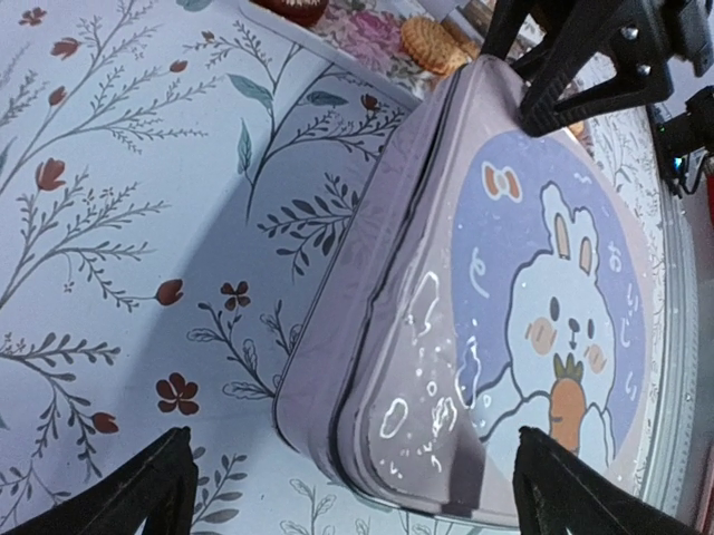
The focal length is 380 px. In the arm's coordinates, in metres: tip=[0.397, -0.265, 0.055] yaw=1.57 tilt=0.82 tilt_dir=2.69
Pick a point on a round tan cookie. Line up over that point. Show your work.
Round tan cookie: at (430, 45)
Where the gripper would land: (354, 454)
Error right in the picture: about 0.071 m
Error up in the picture: about 0.217 m
Picture right, in the arm's axes = (cos(yaw), sin(yaw)) = (cos(1.57), sin(1.57)) = (0.001, 1.000)
Picture up, in the arm's axes = (-sin(yaw), cos(yaw)) = (-1.000, 0.001)
Move = error right * picture right + error up * picture up = 0.071 * (0.001, 1.000) + 0.217 * (-1.000, 0.001) = (-0.217, 0.071) m
New position = tip + move = (0.397, -0.265) + (-0.217, 0.071) = (0.180, -0.194) m
Length of the move = sqrt((-0.217)^2 + 0.071^2) = 0.228 m
Already lined up (within 0.02 m)? 0.228 >= 0.02, so no
